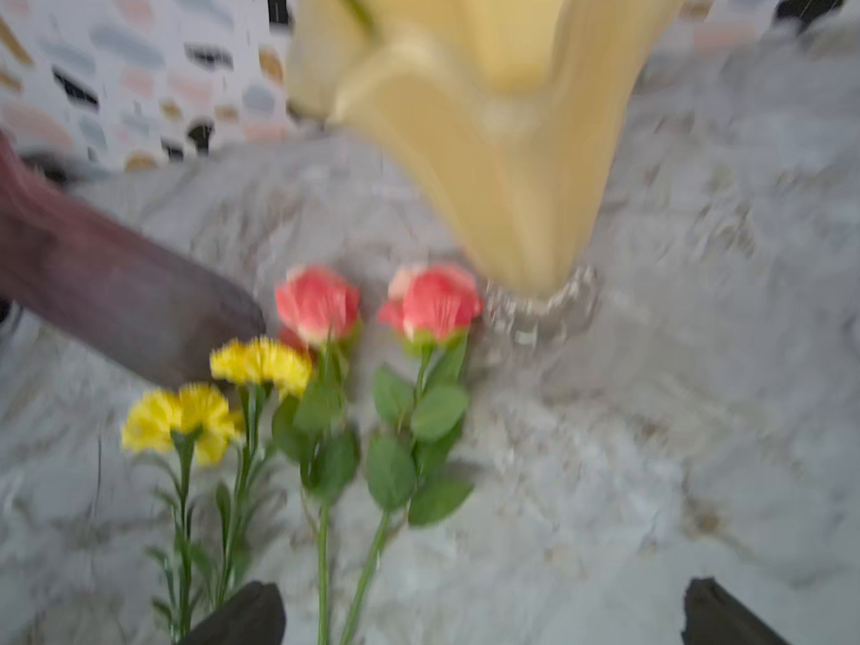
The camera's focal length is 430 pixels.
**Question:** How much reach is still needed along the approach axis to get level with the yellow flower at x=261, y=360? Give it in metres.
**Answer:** Estimated 0.221 metres.

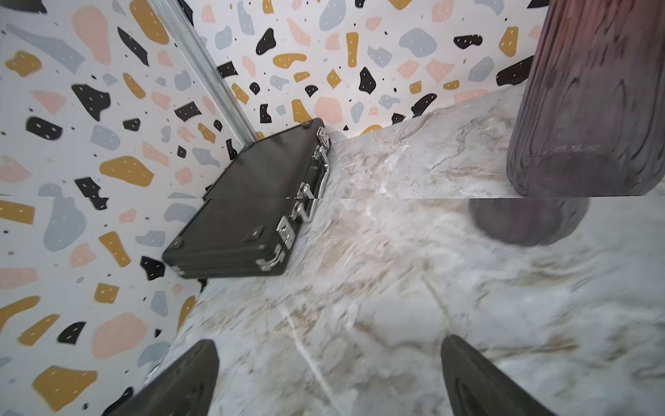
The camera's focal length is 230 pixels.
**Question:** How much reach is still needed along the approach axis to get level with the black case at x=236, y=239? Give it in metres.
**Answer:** Estimated 0.175 metres.

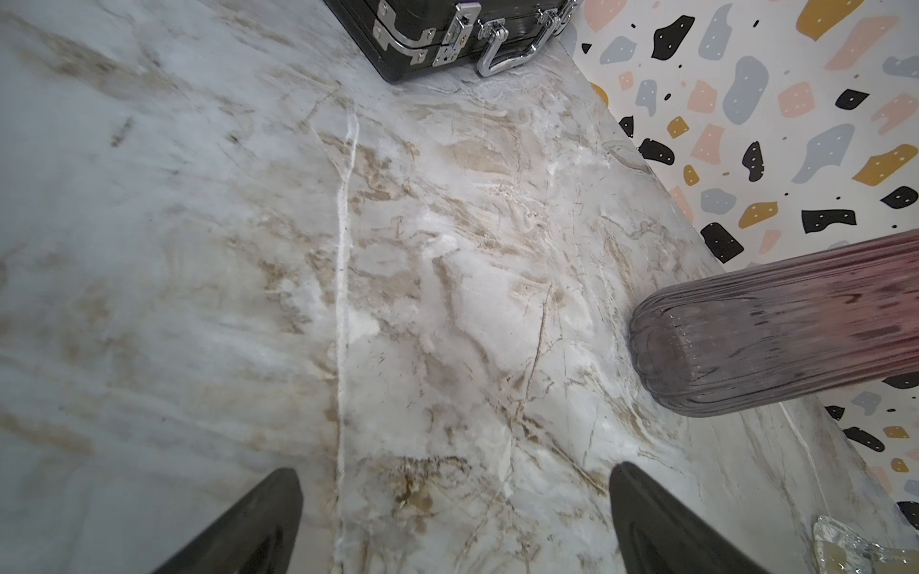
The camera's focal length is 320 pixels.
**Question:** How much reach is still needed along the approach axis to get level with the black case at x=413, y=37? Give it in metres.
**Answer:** Estimated 0.189 metres.

